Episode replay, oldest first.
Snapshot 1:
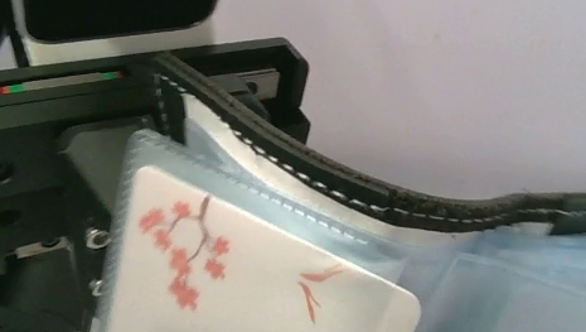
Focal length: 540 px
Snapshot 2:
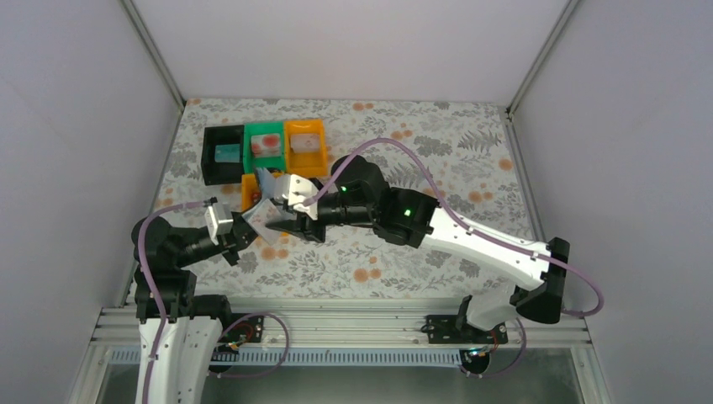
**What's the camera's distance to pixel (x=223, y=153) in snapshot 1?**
about 92 mm

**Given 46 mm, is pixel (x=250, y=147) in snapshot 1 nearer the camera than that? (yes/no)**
no

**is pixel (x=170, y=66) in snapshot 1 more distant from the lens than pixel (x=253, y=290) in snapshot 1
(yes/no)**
yes

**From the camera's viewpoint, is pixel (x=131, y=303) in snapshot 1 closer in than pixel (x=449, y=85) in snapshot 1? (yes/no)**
yes

